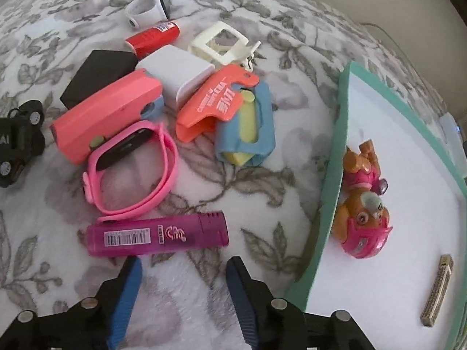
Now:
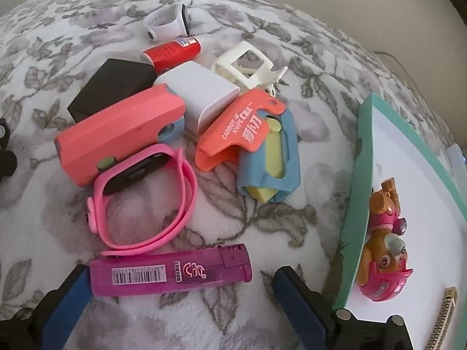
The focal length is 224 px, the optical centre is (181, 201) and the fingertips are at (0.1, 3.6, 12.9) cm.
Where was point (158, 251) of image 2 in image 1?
[146, 215]
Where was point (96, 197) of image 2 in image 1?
[91, 172]
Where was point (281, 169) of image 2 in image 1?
[255, 135]
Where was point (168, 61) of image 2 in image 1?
[148, 46]
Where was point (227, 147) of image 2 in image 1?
[203, 119]
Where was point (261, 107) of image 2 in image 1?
[235, 81]
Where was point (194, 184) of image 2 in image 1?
[175, 154]
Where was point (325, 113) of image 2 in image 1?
[304, 83]
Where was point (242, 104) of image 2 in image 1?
[216, 79]
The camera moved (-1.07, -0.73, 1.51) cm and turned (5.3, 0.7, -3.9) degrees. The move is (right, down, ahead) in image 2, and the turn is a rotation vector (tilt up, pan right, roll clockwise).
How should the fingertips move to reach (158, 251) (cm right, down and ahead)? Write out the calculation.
Same point in image 1: (146, 215)
Lens distortion: too large to triangulate
Depth by eye ≈ 11.6 cm
Right of the camera = (x - centre x) · depth / focal length = (158 - 181) · 11.6 / 224 = -1.2 cm
Down from the camera = (y - centre y) · depth / focal length = (251 - 201) · 11.6 / 224 = 2.6 cm
Offset = (right, down, depth) - fingertips = (-1.2, 2.6, 11.6) - (0.1, 3.6, 12.9) = (-1.3, -1.0, -1.3) cm
Between the fingers? maybe
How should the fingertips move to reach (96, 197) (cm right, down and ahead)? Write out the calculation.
Same point in image 1: (91, 172)
Lens distortion: too large to triangulate
Depth by eye ≈ 11.0 cm
Right of the camera ≈ -4.4 cm
Down from the camera ≈ -0.2 cm
Offset = (right, down, depth) - fingertips = (-4.4, -0.2, 11.0) - (0.1, 3.6, 12.9) = (-4.5, -3.8, -1.9) cm
Between the fingers? no
